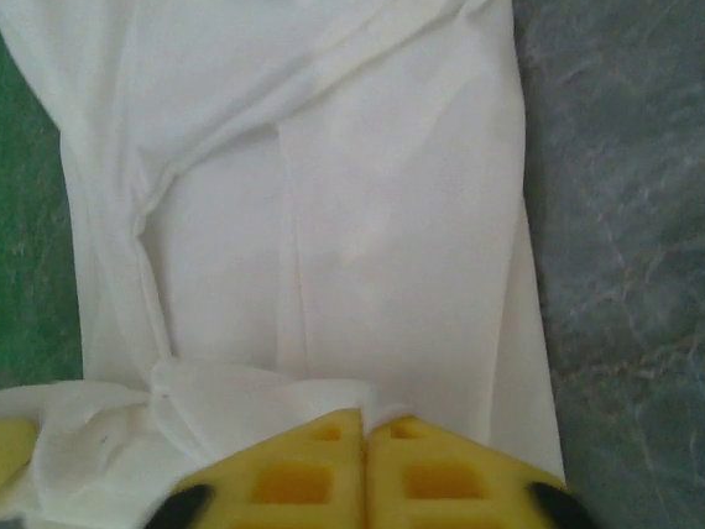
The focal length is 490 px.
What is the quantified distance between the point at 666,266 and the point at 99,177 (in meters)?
0.223

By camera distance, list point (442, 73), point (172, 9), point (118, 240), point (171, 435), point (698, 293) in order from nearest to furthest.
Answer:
point (698, 293), point (442, 73), point (171, 435), point (172, 9), point (118, 240)

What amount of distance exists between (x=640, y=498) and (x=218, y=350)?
0.158 metres

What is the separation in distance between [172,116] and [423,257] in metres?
0.122

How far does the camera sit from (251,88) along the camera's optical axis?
0.175 meters

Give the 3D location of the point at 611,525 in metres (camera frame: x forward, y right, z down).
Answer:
(0.121, 0.065, 0.066)

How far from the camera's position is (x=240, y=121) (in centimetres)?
18.4

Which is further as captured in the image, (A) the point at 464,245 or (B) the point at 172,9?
(B) the point at 172,9

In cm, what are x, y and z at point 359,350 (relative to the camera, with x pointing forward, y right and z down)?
(16.1, 0.2, 2.8)

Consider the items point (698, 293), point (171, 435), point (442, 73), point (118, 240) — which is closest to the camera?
point (698, 293)

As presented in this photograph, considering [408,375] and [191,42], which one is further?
[191,42]

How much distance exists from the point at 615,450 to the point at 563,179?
7.0cm

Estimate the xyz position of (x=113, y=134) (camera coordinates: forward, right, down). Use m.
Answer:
(0.215, -0.106, -0.058)

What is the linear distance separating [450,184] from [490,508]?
0.322 feet

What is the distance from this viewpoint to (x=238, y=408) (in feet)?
0.504

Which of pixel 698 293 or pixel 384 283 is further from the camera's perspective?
pixel 384 283

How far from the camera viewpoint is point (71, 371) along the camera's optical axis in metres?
0.296

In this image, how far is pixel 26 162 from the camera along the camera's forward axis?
32.7 centimetres

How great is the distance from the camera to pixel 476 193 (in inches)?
5.33

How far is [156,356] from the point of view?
22.8 centimetres

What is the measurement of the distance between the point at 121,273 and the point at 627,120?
0.216m

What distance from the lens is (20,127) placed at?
331 millimetres

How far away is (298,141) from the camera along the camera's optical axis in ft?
0.563
